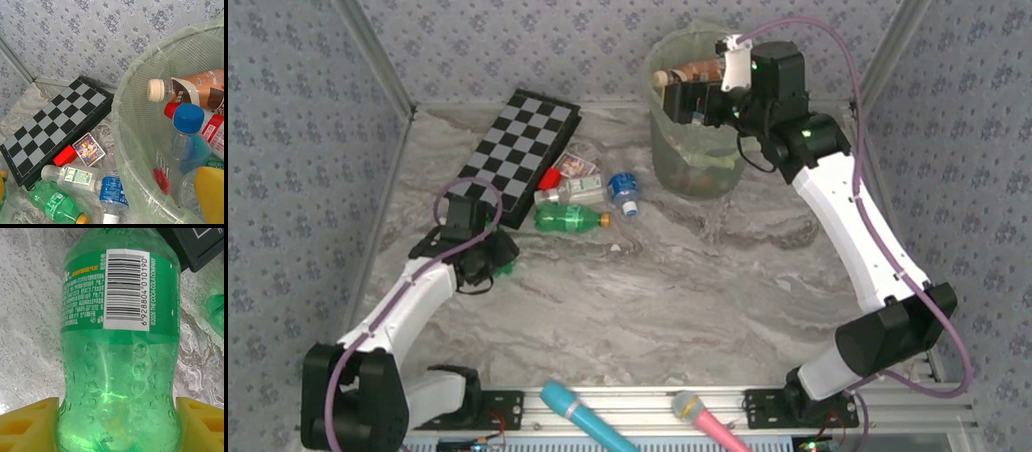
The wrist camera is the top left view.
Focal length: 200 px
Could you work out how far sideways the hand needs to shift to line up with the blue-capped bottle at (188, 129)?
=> 9.9 cm to the right
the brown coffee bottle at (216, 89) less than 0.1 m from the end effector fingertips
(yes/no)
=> No
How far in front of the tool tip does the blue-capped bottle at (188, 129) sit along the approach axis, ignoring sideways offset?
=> Approximately 11.0 cm
